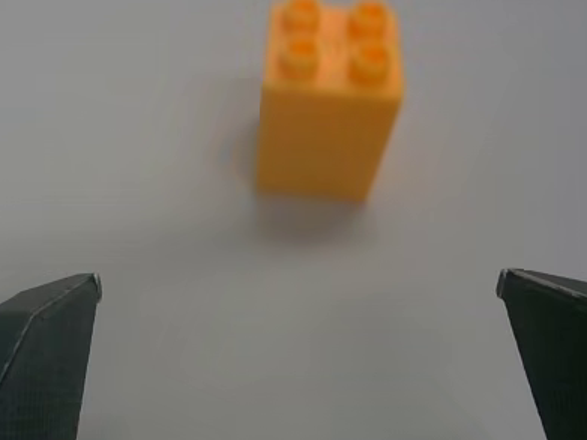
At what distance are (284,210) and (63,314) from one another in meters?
0.08

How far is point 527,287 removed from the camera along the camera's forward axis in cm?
9.6

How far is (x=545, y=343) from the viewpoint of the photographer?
0.294ft

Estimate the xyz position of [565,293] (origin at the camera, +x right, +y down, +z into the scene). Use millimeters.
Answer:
(38, 10, 85)

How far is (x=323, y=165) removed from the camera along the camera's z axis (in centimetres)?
15.0

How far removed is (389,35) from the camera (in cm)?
14.6

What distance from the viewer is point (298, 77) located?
0.14 m

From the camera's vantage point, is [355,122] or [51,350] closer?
[51,350]

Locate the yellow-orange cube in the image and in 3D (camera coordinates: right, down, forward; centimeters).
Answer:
[334,93], at (0.9, -2.8, 13.7)

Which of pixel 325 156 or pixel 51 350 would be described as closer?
pixel 51 350

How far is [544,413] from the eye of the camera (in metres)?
0.09

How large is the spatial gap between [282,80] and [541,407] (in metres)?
0.09

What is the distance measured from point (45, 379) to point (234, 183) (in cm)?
8.9

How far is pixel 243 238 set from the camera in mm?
143

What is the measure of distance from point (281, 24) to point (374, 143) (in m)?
0.04

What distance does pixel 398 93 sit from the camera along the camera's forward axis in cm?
13.7

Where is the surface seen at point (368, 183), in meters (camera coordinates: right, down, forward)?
(0.019, -0.009, 0.152)
